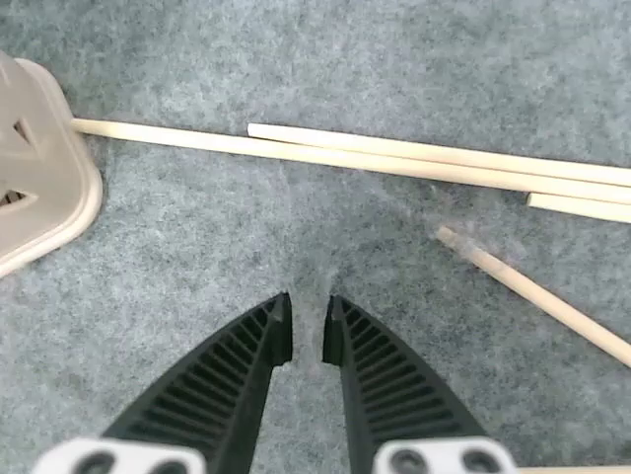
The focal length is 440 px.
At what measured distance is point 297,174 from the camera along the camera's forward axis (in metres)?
0.154

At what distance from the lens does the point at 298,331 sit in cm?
14.7

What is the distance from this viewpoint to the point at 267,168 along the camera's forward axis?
155mm

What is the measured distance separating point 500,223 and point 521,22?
7.1cm

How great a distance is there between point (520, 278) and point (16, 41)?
0.201 meters

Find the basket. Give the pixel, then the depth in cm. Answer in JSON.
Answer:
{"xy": [44, 178], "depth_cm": 13.3}

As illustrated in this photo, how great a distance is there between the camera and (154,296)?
0.153 meters

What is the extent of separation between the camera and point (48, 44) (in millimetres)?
167

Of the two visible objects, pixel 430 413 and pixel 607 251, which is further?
pixel 607 251

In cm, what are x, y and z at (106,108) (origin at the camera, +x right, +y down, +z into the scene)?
(-7.9, -4.7, 16.2)

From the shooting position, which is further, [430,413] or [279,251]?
[279,251]

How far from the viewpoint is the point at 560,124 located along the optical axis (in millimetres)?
149

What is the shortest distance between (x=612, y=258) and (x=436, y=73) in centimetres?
8.4

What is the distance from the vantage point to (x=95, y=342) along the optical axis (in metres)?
0.152

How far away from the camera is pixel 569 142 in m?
0.148

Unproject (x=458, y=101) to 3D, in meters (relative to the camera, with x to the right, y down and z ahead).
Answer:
(0.046, -0.047, 0.152)

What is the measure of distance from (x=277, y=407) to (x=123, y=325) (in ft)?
0.195
